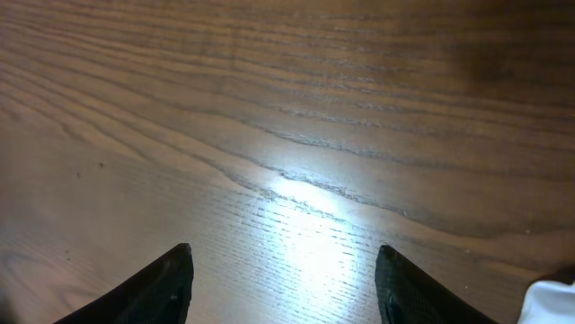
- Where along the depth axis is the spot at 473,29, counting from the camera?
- 135 mm.
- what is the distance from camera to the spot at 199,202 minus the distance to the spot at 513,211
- 83 mm.
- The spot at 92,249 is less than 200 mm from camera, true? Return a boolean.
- False
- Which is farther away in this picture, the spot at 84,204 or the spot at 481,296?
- The spot at 84,204.
